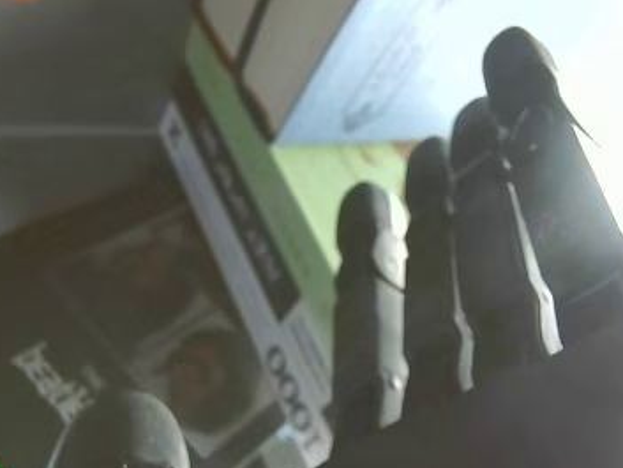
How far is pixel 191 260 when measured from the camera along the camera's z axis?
366 mm

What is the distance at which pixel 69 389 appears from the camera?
0.294 meters

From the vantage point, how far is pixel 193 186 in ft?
1.211

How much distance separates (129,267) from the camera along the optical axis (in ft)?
1.168

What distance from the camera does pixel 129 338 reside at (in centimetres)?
33.2

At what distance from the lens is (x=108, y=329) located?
33.1 cm
